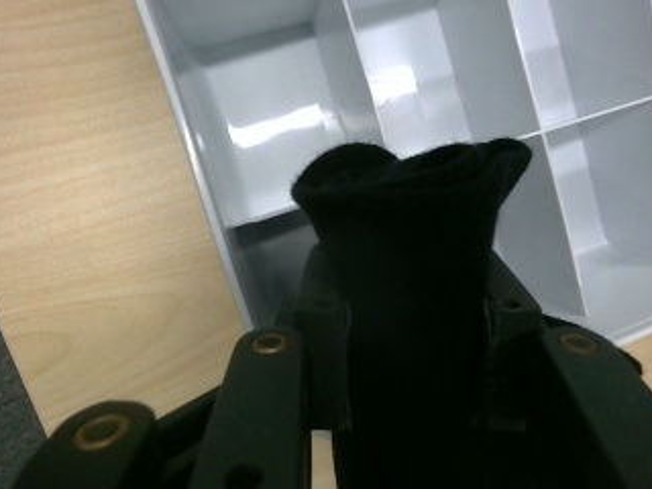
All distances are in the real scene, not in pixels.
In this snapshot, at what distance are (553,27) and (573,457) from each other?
230 mm

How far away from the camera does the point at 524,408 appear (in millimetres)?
79

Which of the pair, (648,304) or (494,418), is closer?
(494,418)

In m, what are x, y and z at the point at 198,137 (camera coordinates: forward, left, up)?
(0.119, 0.033, 0.028)

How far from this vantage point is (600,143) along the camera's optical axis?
21.4 cm

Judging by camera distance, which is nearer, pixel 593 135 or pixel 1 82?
pixel 1 82

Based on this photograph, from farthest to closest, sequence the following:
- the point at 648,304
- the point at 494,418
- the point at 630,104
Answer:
the point at 630,104 → the point at 648,304 → the point at 494,418

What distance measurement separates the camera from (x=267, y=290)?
20.5 centimetres

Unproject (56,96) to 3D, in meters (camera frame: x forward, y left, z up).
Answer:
(0.188, 0.111, 0.061)

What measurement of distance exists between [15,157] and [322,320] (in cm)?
17.3

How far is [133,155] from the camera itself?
194mm

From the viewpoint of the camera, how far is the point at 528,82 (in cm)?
16.0

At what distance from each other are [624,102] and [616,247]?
0.07 m

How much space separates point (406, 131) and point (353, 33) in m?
0.07

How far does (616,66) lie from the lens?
190mm

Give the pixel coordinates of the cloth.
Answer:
[412, 265]

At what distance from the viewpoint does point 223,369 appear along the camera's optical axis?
0.21m

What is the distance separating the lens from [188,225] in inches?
7.88
